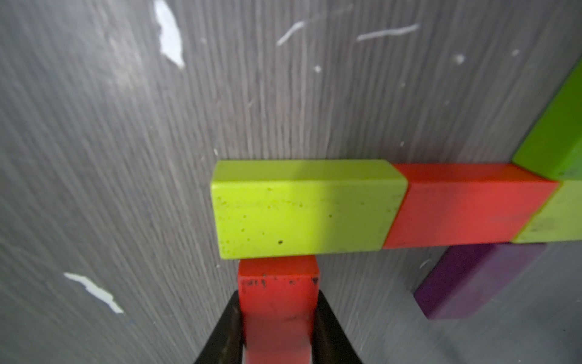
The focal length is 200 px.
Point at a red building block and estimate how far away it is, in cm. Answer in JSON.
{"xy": [277, 282], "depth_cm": 7.1}
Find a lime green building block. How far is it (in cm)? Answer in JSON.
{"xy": [292, 207], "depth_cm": 6.1}
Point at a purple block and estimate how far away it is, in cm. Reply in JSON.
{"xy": [473, 271], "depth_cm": 9.0}
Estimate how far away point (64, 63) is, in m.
0.05
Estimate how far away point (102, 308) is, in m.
0.10
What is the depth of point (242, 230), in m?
0.06
